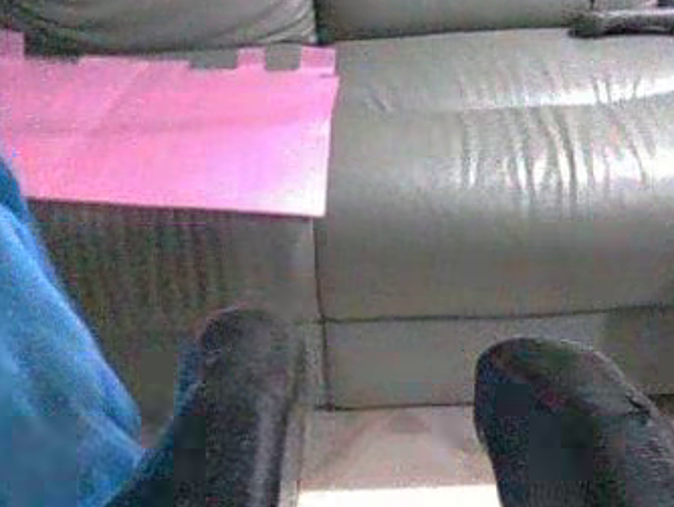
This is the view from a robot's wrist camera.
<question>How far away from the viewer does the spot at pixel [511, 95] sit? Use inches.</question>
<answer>Depth: 40.6 inches.</answer>
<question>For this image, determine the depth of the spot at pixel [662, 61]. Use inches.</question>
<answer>Close to 42.4 inches.</answer>
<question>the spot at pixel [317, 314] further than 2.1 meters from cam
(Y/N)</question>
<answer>N</answer>
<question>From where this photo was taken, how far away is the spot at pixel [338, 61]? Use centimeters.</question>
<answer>Close to 113.5 centimeters.</answer>
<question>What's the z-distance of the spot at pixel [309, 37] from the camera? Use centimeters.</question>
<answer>Around 128.3 centimeters.</answer>
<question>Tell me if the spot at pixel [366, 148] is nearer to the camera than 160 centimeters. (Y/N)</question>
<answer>Y</answer>
